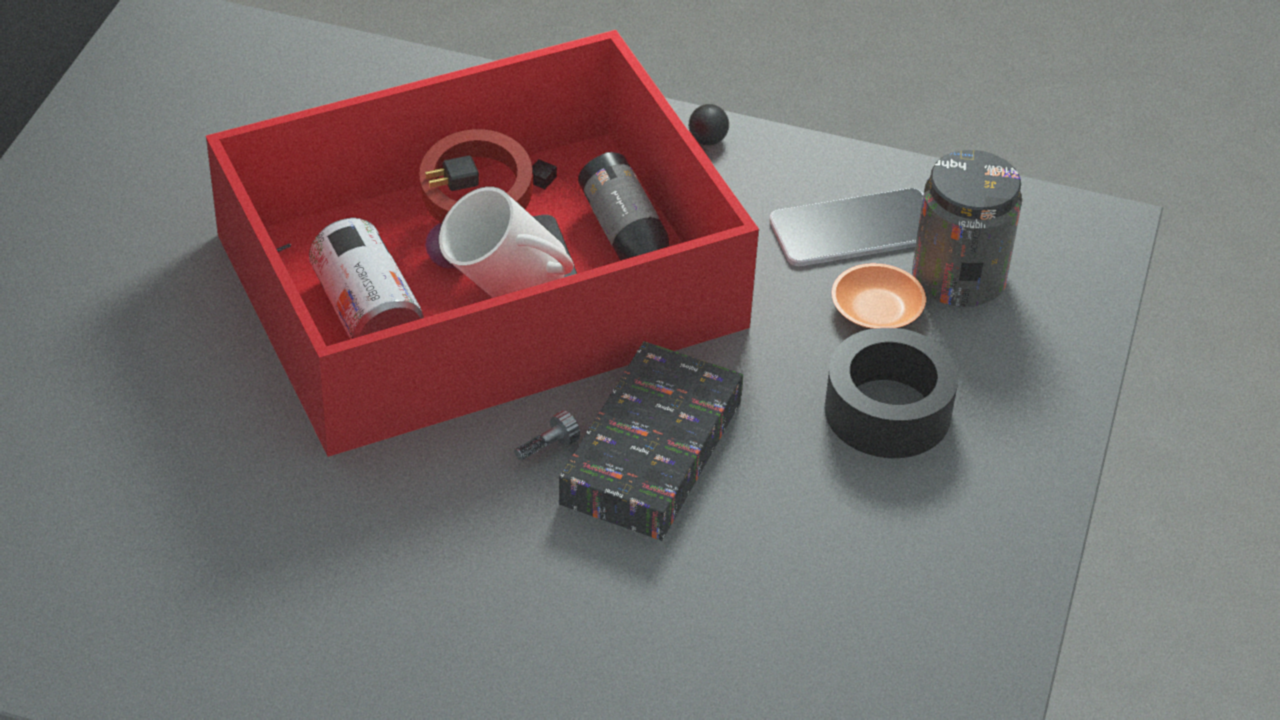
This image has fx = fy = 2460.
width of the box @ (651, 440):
0.10 m.
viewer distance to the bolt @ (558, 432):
2.08 m.
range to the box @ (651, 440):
2.06 m.
